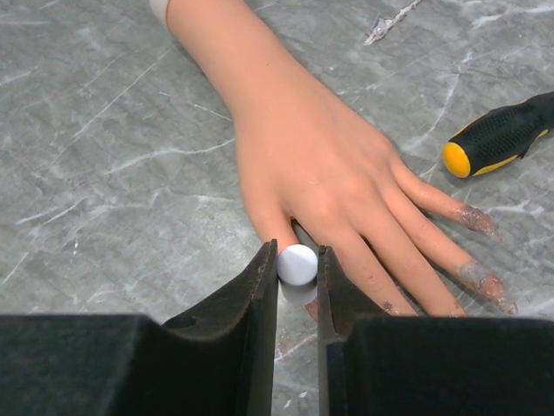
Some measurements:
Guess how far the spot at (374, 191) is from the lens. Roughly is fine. Approx. 19 cm.
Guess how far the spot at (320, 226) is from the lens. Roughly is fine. Approx. 18 cm.
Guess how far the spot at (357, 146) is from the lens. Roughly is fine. Approx. 19 cm.
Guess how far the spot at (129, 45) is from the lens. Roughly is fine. Approx. 26 cm.
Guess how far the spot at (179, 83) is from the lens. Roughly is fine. Approx. 25 cm.
